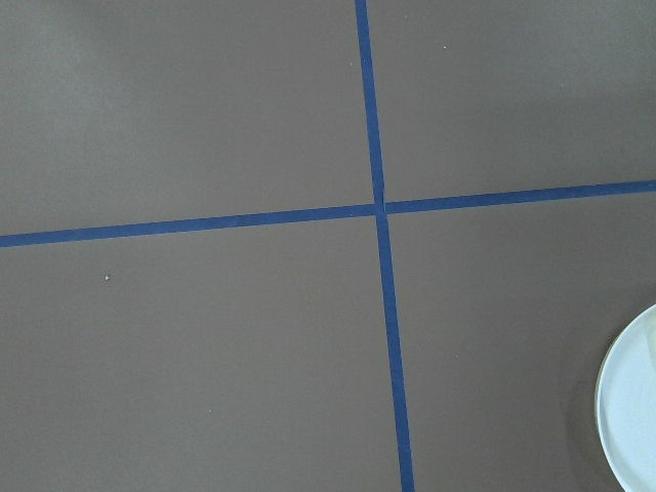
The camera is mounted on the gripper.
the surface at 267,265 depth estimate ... 15.7 inches
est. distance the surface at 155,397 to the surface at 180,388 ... 0.9 inches
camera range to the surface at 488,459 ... 14.8 inches
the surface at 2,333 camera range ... 15.7 inches
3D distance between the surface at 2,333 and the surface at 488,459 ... 16.2 inches
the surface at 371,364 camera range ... 15.2 inches
